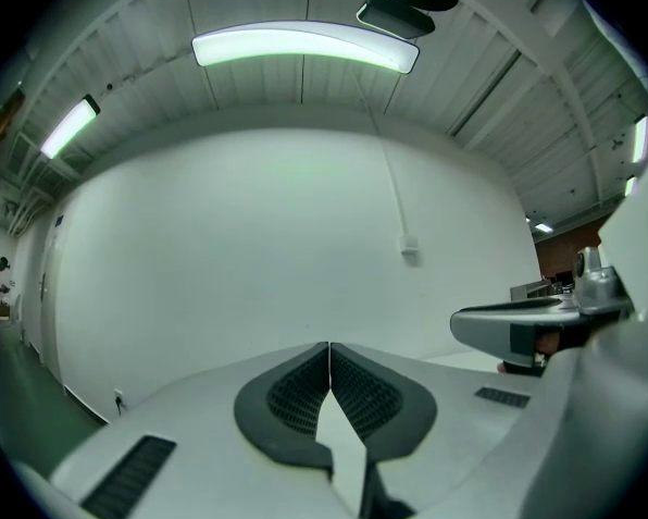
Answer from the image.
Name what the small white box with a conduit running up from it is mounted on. The white wall
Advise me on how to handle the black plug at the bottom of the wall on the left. Grip the plug's body rather than pulling on its cord, and draw it straight out.
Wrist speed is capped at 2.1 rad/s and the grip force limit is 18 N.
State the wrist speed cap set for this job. The wrist speed is capped at 2.1 rad/s.
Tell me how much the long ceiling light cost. I can't tell the light's cost from a photo.
Find the depth of the bare white wall located at <253, 256>. Around 27.5 inches.
